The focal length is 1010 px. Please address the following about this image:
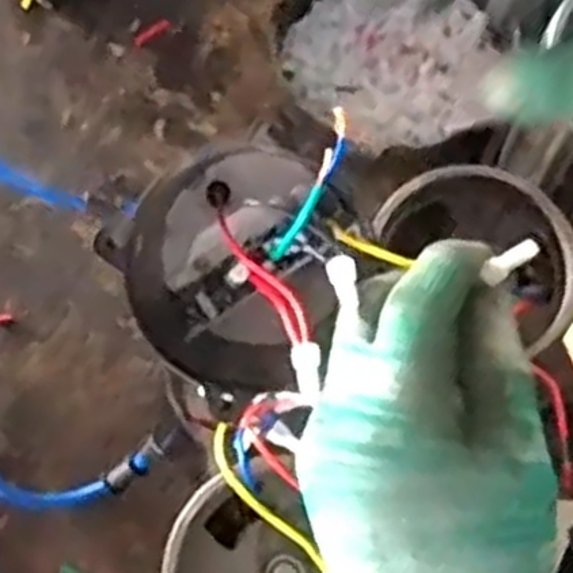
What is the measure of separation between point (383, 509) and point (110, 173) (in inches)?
14.13

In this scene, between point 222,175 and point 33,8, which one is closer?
point 222,175

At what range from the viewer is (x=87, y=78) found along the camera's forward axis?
0.633 metres

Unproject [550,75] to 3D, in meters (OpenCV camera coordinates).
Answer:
(0.083, -0.067, 0.314)

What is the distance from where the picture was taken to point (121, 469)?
56.5 cm

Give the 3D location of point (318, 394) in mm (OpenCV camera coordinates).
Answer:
(11, 36, 336)

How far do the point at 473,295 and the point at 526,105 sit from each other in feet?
0.214

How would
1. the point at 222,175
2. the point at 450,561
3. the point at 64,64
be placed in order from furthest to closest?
the point at 64,64 > the point at 222,175 > the point at 450,561

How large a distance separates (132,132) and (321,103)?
119mm

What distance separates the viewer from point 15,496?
0.568m

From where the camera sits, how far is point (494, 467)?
319mm

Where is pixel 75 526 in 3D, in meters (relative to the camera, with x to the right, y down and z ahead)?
(-0.117, 0.133, 0.566)

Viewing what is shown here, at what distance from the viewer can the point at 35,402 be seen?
0.579m

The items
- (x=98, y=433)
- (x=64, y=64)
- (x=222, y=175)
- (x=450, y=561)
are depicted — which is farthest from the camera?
(x=64, y=64)

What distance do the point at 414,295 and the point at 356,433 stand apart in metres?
0.048

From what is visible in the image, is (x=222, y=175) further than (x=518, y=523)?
Yes

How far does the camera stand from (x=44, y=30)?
659mm

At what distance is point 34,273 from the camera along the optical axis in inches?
23.95

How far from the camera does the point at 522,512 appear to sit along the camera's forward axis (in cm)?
32.1

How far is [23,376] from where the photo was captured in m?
0.586

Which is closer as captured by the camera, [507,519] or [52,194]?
[507,519]

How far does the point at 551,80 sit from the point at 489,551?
148 mm

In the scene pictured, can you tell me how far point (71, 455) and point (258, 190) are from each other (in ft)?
0.724
